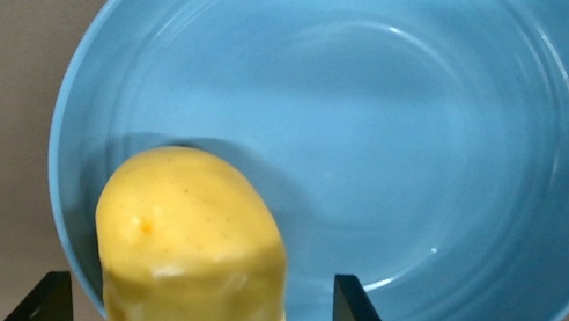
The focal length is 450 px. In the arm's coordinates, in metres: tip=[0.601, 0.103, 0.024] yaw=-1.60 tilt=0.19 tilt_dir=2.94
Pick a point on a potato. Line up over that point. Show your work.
Potato: at (190, 268)
Going straight down, the gripper lands at: (207, 284)
Offset right in the image ≈ -0.002 m
Offset up in the image ≈ 0.024 m
Image right, in the arm's axes = (cos(yaw), sin(yaw)) = (cos(-1.60), sin(-1.60)) = (-0.029, -1.000)
Image up, in the arm's axes = (-sin(yaw), cos(yaw)) = (1.000, -0.029)
Move = offset right × image right + offset up × image up = -0.002 × (-0.029, -1.000) + 0.024 × (1.000, -0.029) = (0.024, 0.001) m
Target = tip + move = (0.601, 0.103) + (0.024, 0.001) = (0.625, 0.104) m
Length of the move = √(0.024² + 0.001²) = 0.024 m
Lined up before moving (within 0.02 m)? 0.024 ≥ 0.02, so no
